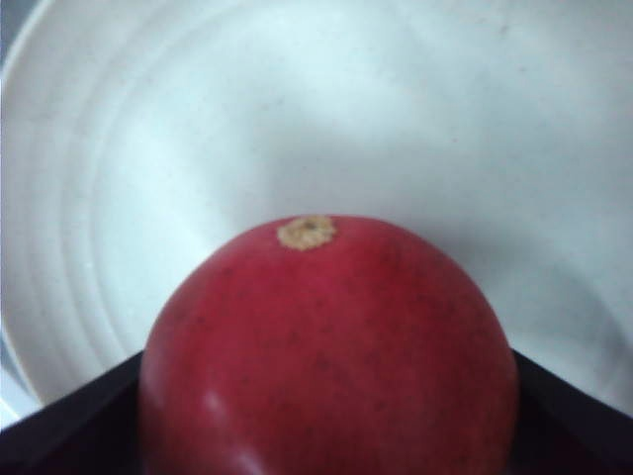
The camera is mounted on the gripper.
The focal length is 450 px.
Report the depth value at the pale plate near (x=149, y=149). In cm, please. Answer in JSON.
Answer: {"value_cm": 12.6}
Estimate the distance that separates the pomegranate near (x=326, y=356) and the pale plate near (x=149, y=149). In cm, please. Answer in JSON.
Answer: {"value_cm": 8.8}
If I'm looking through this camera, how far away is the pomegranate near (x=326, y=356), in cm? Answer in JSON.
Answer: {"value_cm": 6.7}
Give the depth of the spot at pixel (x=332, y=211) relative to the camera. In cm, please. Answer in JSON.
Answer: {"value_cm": 12.6}
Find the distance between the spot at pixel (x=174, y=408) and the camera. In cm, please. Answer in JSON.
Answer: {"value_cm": 7.1}
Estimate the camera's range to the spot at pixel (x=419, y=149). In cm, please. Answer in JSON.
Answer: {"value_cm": 11.7}
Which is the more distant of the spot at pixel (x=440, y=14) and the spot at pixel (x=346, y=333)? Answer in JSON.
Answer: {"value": "spot at pixel (x=440, y=14)"}
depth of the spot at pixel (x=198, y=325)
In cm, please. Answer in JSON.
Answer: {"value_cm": 7.5}
